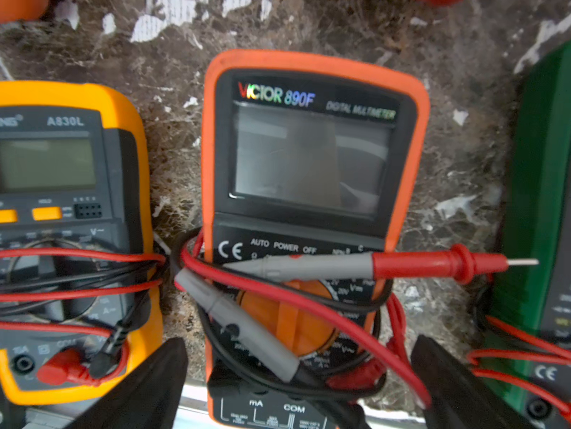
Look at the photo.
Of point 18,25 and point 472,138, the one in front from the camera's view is point 472,138.
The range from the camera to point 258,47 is 126 mm.
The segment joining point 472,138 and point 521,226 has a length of 45 mm.
